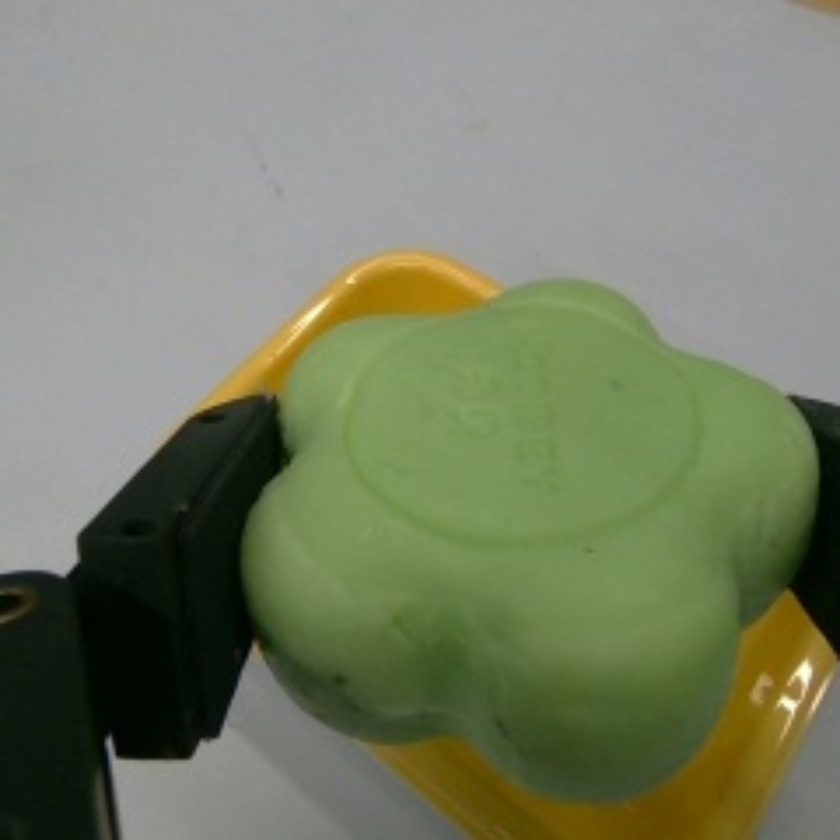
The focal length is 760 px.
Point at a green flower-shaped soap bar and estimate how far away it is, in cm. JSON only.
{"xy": [530, 519], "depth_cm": 7.0}
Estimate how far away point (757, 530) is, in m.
0.08
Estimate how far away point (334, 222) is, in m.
0.24
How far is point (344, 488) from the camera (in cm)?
7.5
